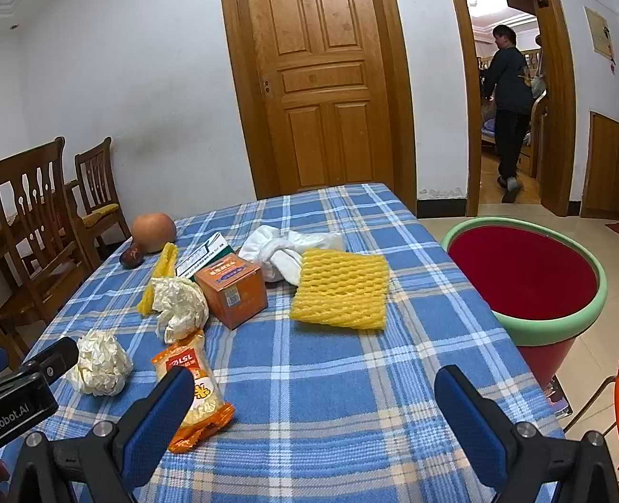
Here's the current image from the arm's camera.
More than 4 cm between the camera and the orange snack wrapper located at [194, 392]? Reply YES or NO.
YES
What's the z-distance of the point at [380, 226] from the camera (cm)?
roughly 38.4 cm
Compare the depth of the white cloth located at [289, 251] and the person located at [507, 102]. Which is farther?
the person
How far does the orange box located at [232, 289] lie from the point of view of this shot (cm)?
roughly 23.2 cm
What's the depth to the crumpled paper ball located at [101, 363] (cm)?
roughly 16.8 cm
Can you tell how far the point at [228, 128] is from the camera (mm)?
roughly 1586 mm
